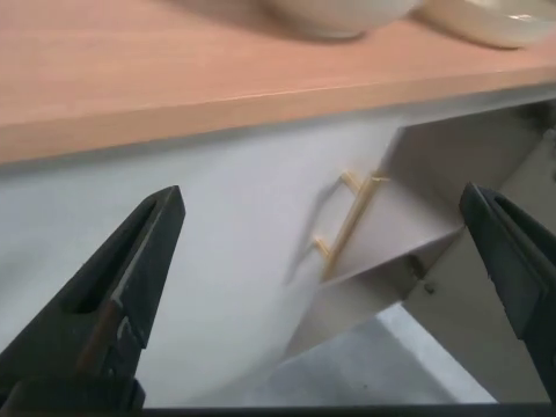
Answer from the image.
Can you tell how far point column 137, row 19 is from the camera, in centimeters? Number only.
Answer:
18.7
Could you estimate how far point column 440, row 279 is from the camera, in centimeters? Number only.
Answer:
81.3
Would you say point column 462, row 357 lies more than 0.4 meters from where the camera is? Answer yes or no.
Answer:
Yes.
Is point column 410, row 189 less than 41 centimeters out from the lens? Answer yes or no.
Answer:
No.
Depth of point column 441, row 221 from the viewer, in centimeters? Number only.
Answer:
68.7
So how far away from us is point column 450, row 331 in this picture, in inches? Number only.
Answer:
33.0
